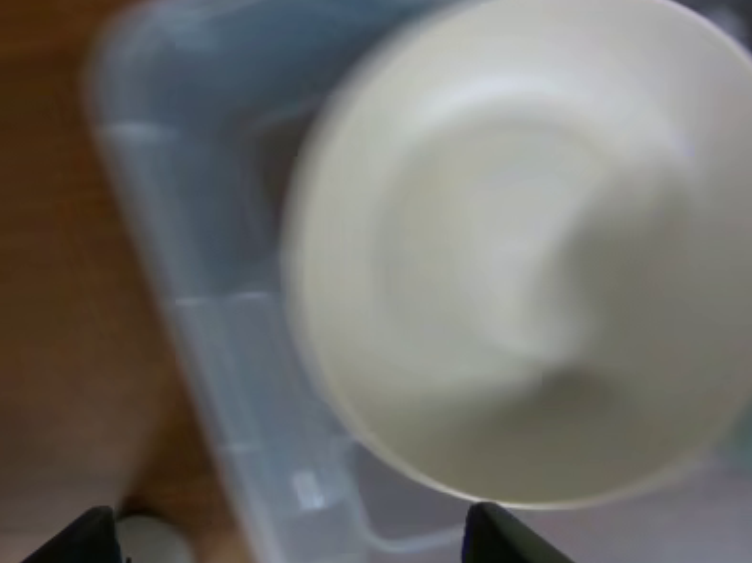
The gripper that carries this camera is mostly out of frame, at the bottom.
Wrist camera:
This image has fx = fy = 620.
The alignment correction needed for the container seen at x=224, y=60 in the gripper's own frame is 0.027 metres to the left and 0.058 metres up.
The axial distance from the jaws to the container seen at x=224, y=60 is 0.172 metres.
